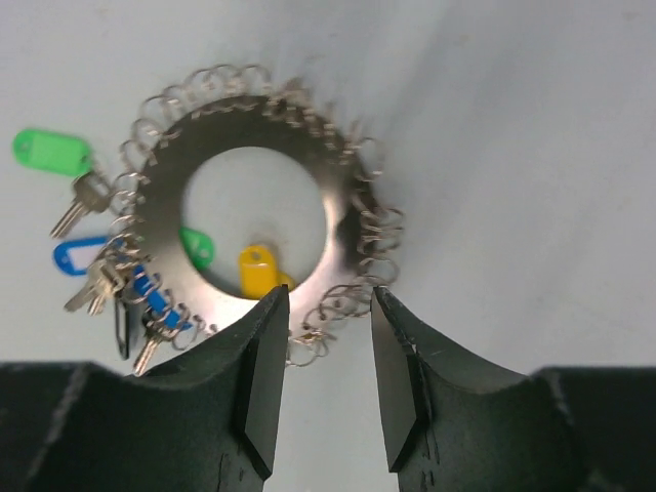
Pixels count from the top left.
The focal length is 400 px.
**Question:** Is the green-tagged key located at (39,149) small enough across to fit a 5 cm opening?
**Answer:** Yes.

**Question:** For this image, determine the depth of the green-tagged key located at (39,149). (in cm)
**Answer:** Around 23.2 cm.

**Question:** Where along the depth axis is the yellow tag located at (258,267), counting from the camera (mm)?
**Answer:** Around 225 mm.

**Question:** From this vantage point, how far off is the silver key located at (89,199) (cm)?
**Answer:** Around 23.7 cm.

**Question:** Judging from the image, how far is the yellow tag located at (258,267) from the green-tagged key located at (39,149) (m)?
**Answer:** Around 0.147 m.

